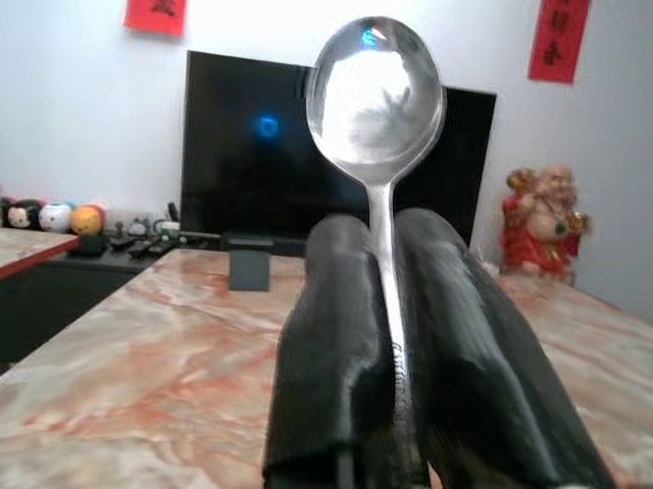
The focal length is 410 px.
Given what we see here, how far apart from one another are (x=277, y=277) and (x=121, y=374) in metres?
0.383

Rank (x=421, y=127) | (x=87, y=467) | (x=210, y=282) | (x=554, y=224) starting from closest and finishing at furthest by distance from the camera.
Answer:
(x=421, y=127) < (x=87, y=467) < (x=210, y=282) < (x=554, y=224)

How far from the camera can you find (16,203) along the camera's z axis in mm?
1532

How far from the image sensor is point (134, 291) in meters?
0.624

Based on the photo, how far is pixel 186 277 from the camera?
28.15 inches

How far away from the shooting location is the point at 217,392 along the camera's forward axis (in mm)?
389

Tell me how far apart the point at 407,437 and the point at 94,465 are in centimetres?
31.0

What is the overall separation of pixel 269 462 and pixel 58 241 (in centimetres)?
104.6

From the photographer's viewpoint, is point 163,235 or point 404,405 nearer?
point 404,405

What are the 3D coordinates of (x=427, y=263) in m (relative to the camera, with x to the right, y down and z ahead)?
(0.019, 0.004, 0.074)

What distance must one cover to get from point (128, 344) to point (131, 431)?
15.6cm

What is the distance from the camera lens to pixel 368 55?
0.401 feet

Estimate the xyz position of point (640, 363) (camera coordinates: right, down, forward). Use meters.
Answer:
(0.437, 0.170, 0.554)

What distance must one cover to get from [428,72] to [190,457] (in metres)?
0.311

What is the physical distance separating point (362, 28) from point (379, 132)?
3.3 cm

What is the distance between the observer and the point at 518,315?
0.067 metres

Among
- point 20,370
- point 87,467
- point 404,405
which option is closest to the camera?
point 404,405

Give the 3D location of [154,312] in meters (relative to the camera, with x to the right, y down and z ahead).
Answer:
(-0.228, 0.099, 0.556)

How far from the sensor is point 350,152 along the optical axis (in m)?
0.120

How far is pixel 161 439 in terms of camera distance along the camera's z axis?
0.320 m

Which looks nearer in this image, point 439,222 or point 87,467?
point 439,222

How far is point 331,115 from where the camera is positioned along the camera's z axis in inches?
4.82
